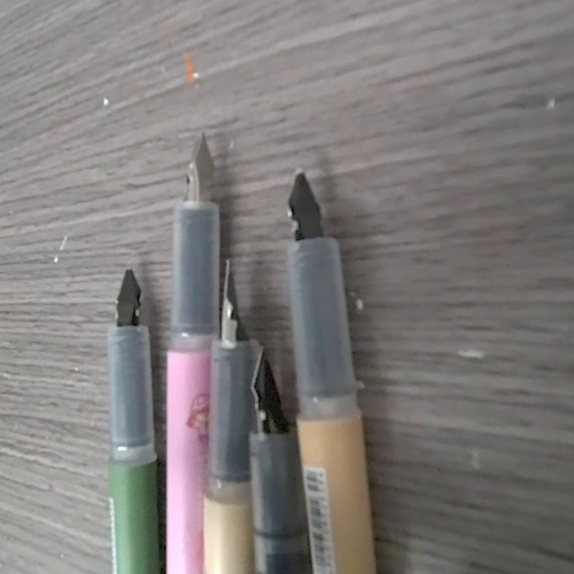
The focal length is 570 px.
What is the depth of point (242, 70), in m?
0.127
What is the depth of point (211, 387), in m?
0.121
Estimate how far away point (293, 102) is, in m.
0.118
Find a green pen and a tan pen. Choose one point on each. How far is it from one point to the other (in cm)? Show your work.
Green pen: pixel (135, 533), depth ≈ 13.6 cm
Tan pen: pixel (327, 389), depth ≈ 10.1 cm
Difference across the image ≈ 5.5 cm
Depth difference = 13.6 - 10.1 = 3.5 cm
Total distance = sqrt(difference across the image^2 + depth difference^2) = sqrt(5.5^2 + 3.5^2) = 6.5 cm
